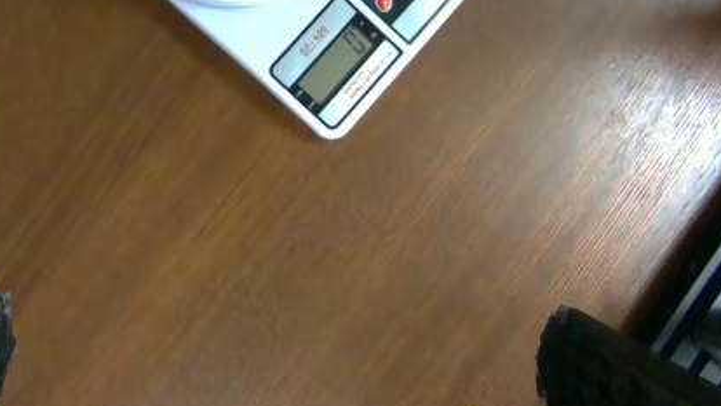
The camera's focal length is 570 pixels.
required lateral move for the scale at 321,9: right
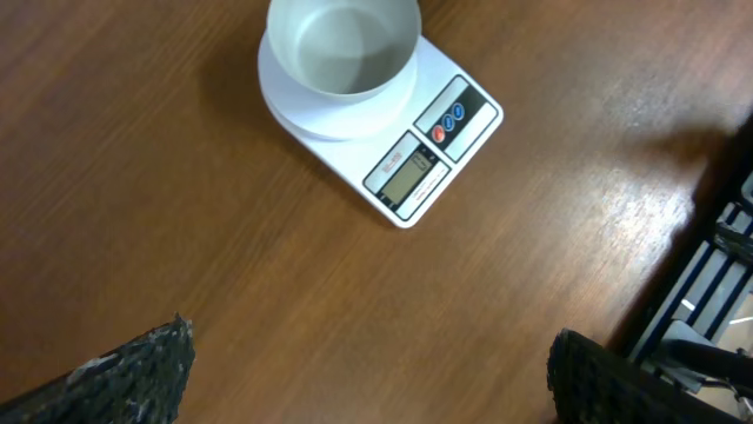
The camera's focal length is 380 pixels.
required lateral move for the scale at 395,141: right
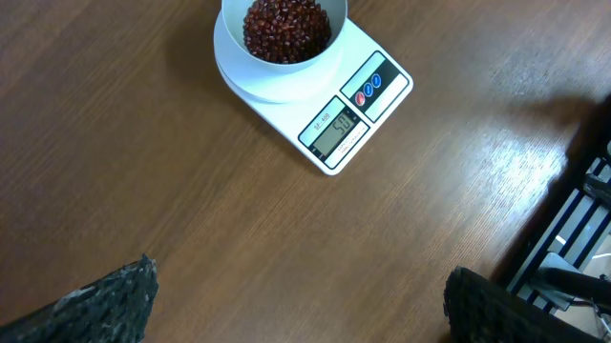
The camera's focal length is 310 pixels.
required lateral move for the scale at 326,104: right
